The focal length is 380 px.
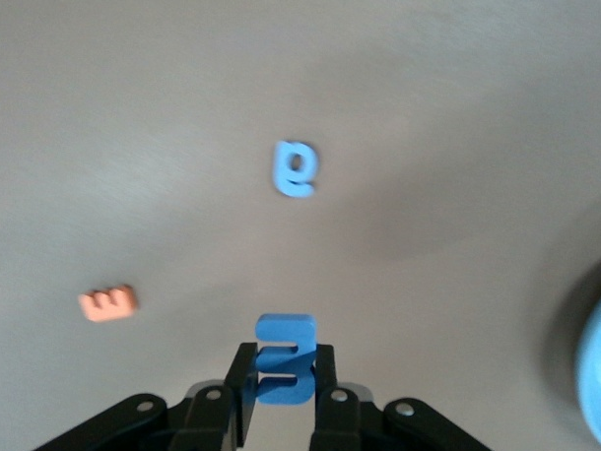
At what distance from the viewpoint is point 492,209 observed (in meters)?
0.249

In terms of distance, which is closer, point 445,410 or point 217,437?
point 217,437

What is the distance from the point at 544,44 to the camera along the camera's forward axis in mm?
223

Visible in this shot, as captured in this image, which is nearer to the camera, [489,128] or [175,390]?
[489,128]

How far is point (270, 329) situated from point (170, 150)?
15.3cm

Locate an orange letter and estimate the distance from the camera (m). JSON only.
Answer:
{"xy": [109, 302], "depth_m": 0.264}

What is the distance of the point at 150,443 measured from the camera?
0.105m

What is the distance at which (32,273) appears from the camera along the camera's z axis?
0.878ft

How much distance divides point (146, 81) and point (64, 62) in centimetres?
4.9

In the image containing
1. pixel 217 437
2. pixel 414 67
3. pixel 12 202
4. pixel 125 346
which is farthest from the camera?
pixel 125 346

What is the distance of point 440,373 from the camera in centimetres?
28.2

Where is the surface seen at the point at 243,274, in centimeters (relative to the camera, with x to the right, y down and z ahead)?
(-3.9, 3.4, 26.5)

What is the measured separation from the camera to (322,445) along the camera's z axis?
0.087 metres

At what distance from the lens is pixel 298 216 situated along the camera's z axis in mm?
253

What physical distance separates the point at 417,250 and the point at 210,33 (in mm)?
188

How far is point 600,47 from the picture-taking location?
22.3 centimetres

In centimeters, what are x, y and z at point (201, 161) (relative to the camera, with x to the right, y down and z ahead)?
(-6.3, -4.1, 24.5)
